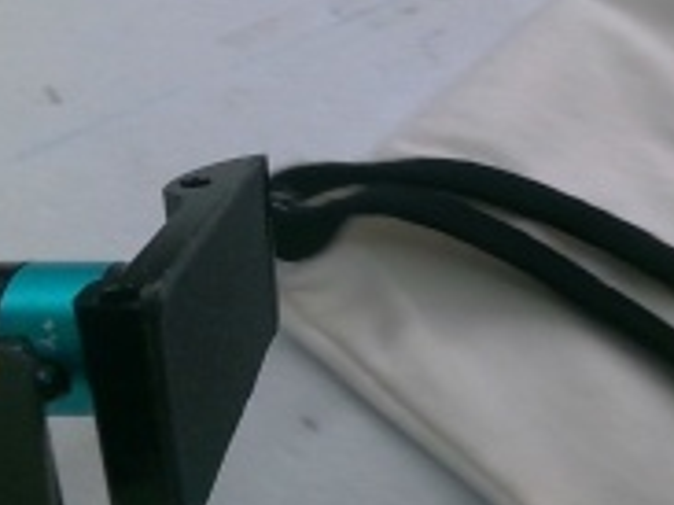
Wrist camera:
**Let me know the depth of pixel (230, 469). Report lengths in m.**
I'd say 0.129 metres.

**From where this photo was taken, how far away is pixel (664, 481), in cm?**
I'd say 12.9 centimetres.

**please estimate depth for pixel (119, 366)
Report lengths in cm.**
Roughly 7.1 centimetres from the viewpoint.

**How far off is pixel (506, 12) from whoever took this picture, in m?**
Looks like 0.193 metres.

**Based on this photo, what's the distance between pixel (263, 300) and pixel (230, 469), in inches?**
That's roughly 1.7 inches.

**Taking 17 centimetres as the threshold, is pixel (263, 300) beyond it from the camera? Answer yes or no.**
no

